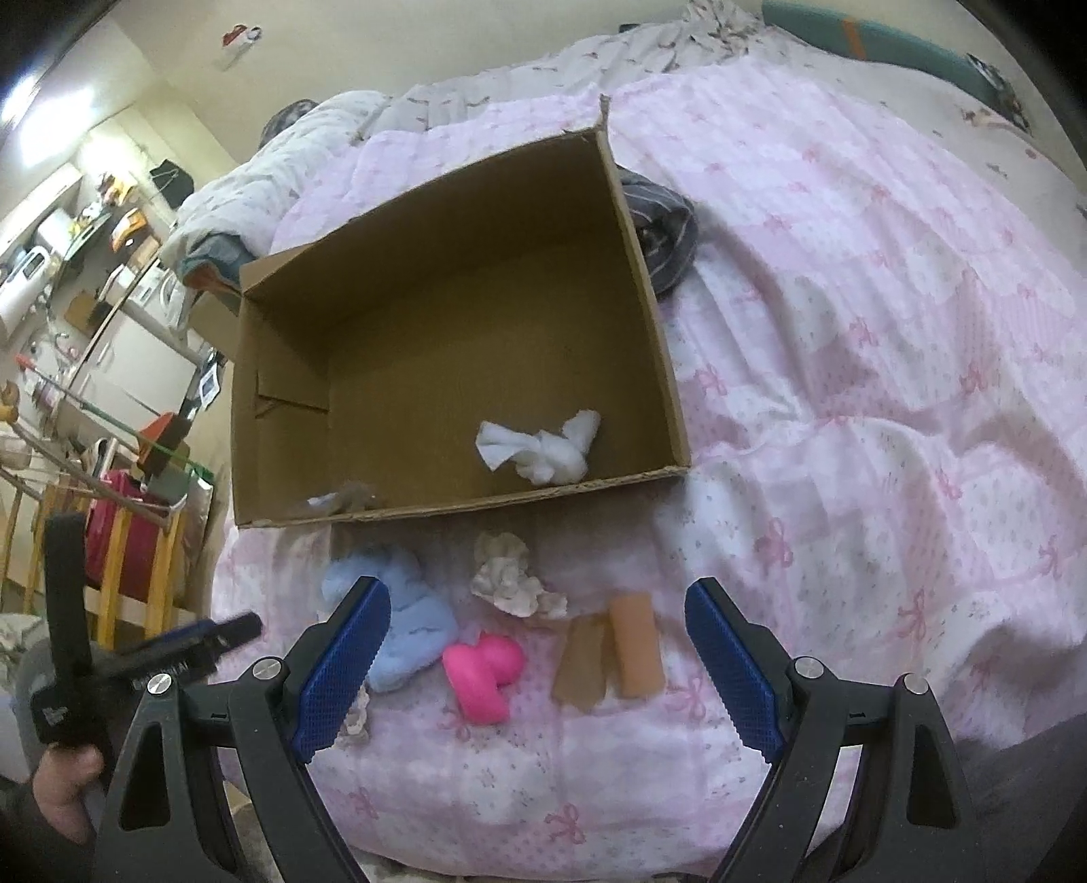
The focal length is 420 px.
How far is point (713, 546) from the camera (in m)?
0.194
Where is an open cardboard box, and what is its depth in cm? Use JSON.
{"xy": [286, 381], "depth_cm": 29.1}
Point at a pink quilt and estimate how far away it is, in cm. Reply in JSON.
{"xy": [884, 340], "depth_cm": 19.8}
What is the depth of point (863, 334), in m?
0.206
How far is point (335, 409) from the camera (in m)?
0.334
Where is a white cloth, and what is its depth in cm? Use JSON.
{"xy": [544, 445], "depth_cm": 24.6}
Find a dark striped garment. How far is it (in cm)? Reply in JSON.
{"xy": [663, 231], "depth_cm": 26.8}
